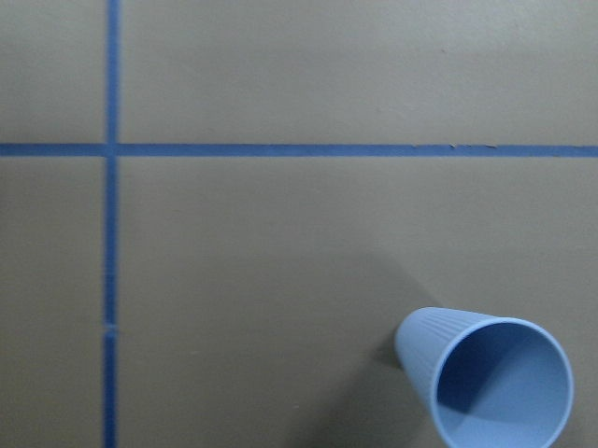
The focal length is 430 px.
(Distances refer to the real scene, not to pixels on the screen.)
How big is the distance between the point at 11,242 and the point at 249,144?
19.0 centimetres

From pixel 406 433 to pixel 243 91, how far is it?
0.298m

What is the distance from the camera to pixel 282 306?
0.337 m

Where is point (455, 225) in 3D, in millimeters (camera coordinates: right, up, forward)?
(126, 1, 351)

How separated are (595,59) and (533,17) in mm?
64

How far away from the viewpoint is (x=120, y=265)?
326 millimetres

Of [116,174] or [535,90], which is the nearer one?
[116,174]

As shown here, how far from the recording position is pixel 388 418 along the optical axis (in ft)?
1.126

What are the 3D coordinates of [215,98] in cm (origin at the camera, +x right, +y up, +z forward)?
(-6.4, 9.8, 33.4)

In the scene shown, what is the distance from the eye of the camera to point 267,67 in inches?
13.30

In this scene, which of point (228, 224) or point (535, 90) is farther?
point (535, 90)

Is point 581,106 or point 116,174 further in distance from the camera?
point 581,106

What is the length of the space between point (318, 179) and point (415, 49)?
0.435 ft

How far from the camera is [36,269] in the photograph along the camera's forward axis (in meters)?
0.320

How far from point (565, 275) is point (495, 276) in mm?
61

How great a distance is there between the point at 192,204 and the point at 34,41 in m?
0.168

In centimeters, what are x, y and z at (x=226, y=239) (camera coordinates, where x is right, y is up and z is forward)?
(-5.6, -1.0, 33.3)

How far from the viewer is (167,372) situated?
328 millimetres

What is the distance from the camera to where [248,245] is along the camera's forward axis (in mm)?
335

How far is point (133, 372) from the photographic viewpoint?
325 millimetres

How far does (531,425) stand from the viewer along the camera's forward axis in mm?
274
